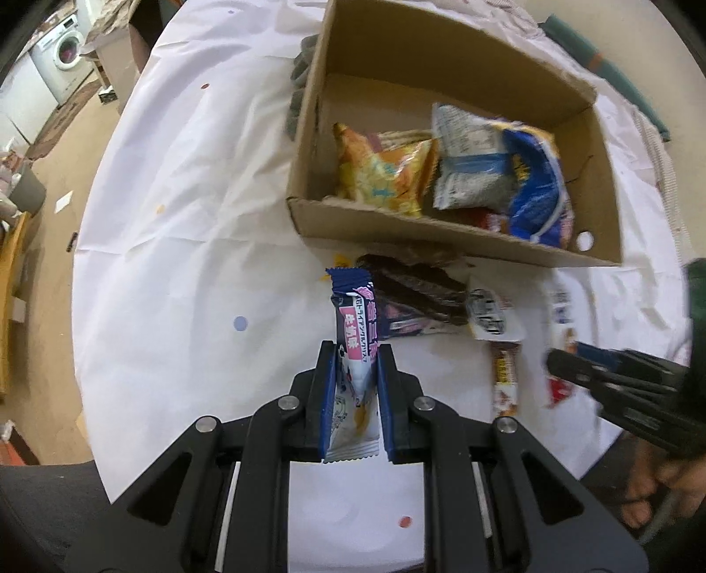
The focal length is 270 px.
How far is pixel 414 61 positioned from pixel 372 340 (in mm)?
248

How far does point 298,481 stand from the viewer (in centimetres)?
14.8

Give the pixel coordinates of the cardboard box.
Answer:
(441, 238)

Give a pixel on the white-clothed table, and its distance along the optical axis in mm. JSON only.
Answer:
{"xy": [185, 246], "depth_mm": 183}

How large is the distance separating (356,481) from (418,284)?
0.149 meters

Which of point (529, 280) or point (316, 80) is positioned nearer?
point (316, 80)

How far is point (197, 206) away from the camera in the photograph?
0.195m

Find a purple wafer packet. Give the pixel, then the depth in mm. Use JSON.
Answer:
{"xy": [353, 326], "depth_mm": 106}

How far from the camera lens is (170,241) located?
18.2 cm

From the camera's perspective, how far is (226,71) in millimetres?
238

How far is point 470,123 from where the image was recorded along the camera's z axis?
0.583 ft

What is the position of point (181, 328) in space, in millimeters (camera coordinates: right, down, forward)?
(-125, 33, 166)

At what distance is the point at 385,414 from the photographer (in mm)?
78

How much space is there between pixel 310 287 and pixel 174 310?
0.348 feet

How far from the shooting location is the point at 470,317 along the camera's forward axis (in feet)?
0.605

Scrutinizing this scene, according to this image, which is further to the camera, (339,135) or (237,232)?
(237,232)

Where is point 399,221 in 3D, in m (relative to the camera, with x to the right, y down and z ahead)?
(0.021, -0.029, 0.126)

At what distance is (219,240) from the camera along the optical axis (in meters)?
0.188

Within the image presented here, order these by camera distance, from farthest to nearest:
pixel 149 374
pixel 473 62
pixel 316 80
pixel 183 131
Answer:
pixel 183 131 → pixel 473 62 → pixel 149 374 → pixel 316 80

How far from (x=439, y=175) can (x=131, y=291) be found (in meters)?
0.275
